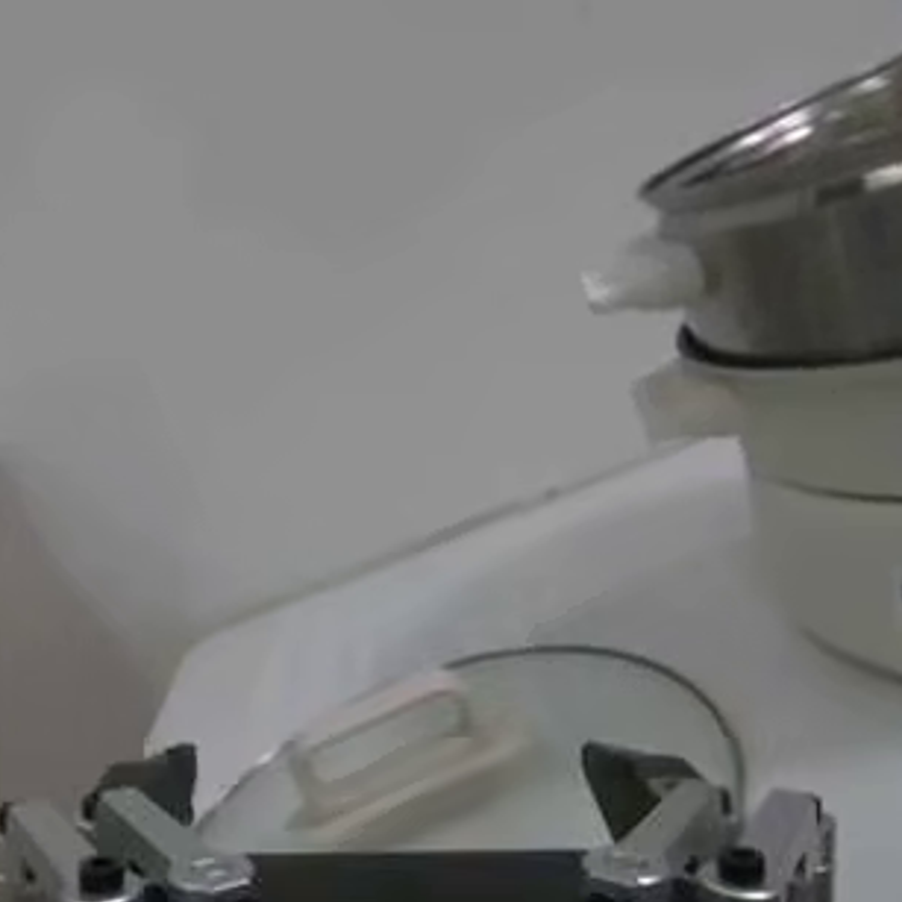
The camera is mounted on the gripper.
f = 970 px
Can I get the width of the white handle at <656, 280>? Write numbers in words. Fifty millimetres.
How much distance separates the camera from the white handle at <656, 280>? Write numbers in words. Three hundred ninety-three millimetres.
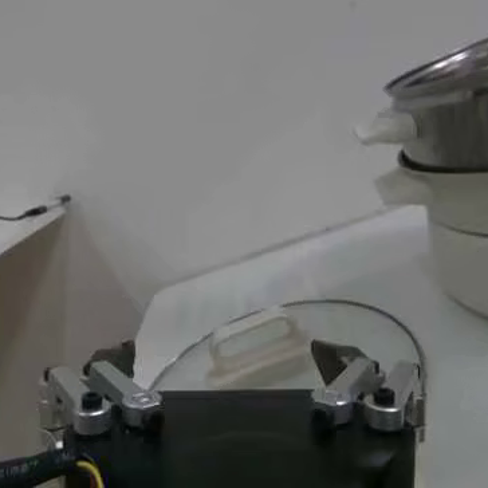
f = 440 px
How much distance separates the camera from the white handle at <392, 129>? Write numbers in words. Three hundred eighty-four millimetres.
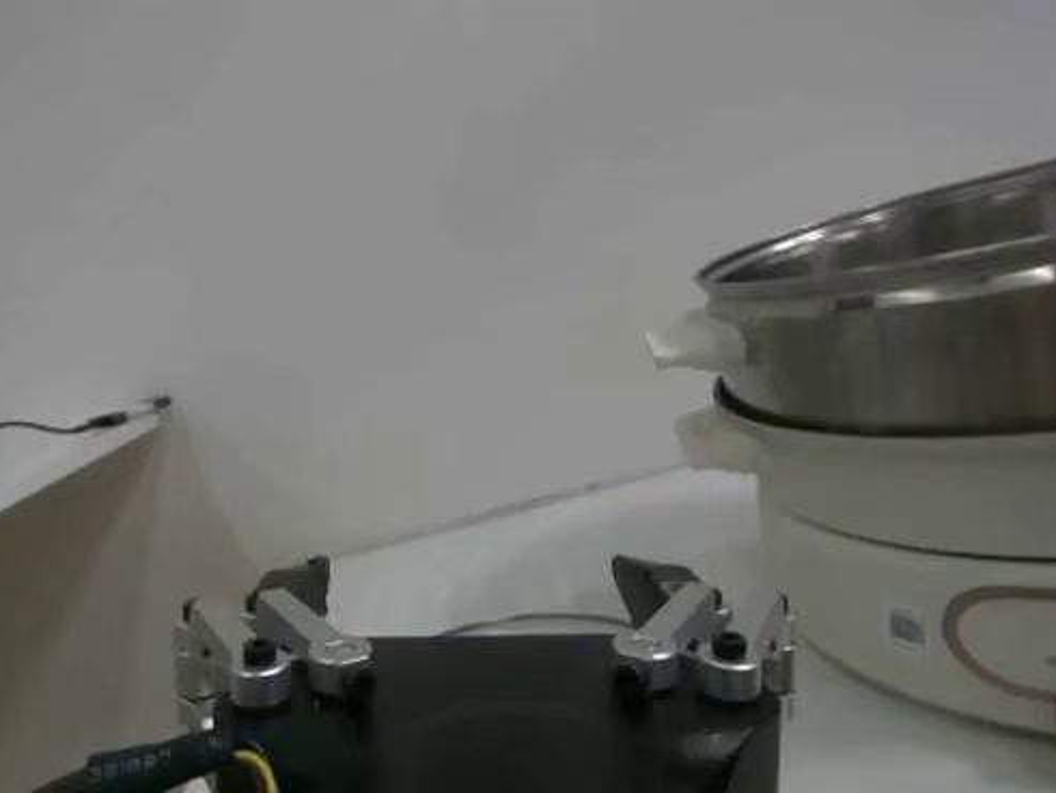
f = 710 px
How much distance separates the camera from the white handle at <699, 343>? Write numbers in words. Three hundred seventy-seven millimetres.
